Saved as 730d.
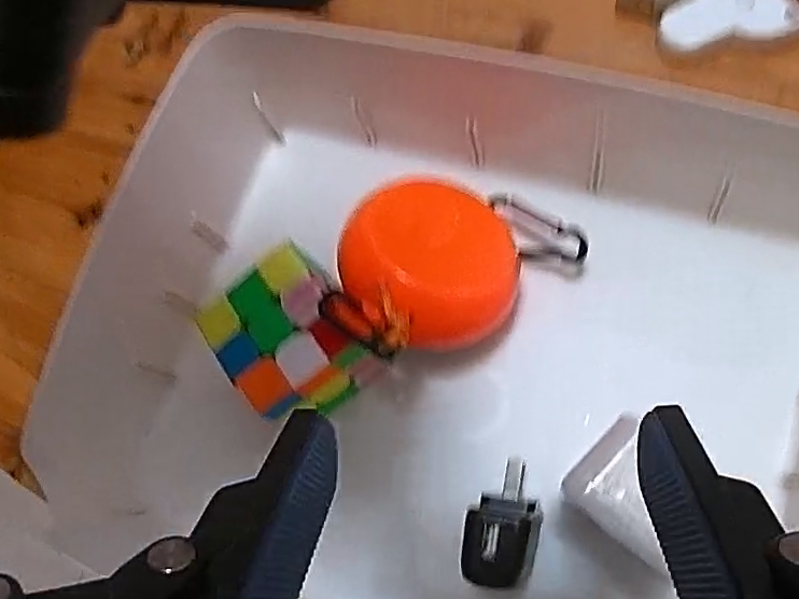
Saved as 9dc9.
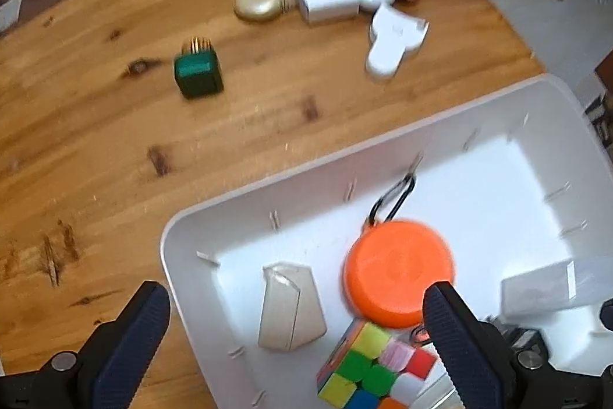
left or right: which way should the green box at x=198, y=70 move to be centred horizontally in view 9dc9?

right

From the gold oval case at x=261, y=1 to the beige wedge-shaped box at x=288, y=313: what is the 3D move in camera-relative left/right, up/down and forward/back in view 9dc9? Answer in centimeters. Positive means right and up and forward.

+2.9, -27.1, -9.9

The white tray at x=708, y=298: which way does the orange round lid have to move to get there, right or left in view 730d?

right

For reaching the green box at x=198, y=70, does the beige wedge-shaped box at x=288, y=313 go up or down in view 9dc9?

up

